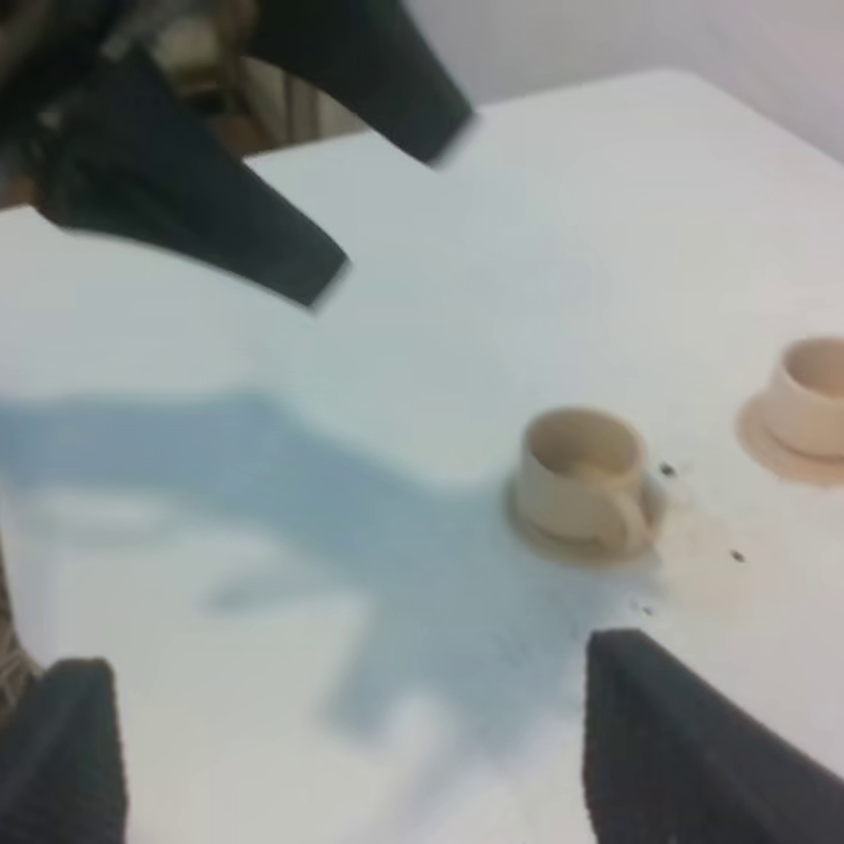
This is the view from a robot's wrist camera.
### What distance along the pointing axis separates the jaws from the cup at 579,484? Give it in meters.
0.311 meters.

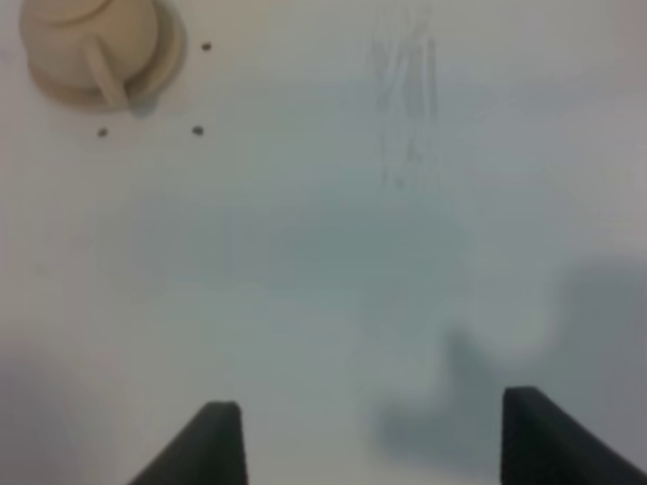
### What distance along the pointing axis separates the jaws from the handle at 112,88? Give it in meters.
0.339 meters.

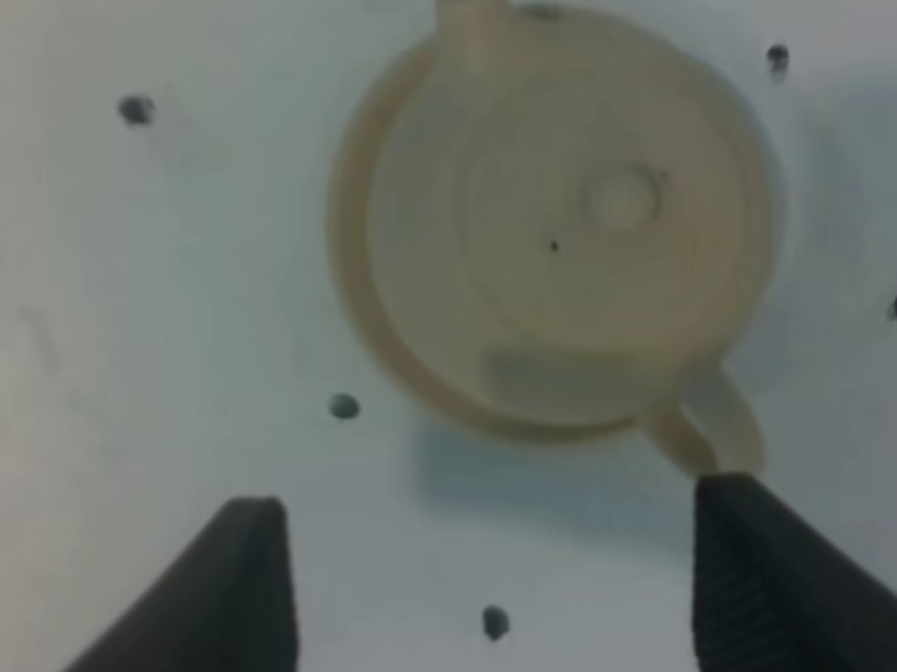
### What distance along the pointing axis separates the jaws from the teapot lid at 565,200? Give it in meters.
0.094 meters.

